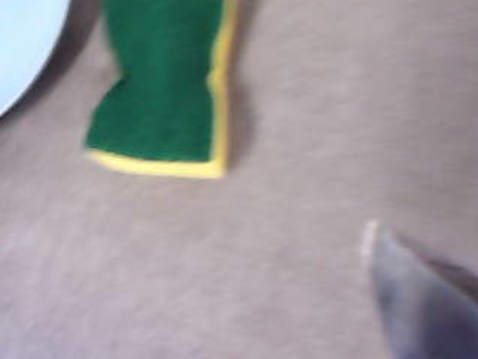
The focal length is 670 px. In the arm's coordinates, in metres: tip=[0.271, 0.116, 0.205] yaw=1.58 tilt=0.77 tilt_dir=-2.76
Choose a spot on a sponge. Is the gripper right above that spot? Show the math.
Sponge: pixel (160, 121)
Where the gripper would land: (285, 303)
Error right in the image ≈ -0.049 m
Error up in the image ≈ 0.082 m
Image right, in the arm's axes = (cos(yaw), sin(yaw)) = (cos(1.58), sin(1.58)) = (-0.009, 1.000)
Image up, in the arm's axes = (-sin(yaw), cos(yaw)) = (-1.000, -0.009)
Move = error right × image right + error up × image up = -0.049 × (-0.009, 1.000) + 0.082 × (-1.000, -0.009) = (-0.082, -0.050) m
Target = tip + move = (0.271, 0.116) + (-0.082, -0.050) = (0.189, 0.066) m
Length of the move = √((-0.082)² + (-0.050)²) = 0.096 m
Lined up (within 0.02 m)? 0.096 ≥ 0.02, so no
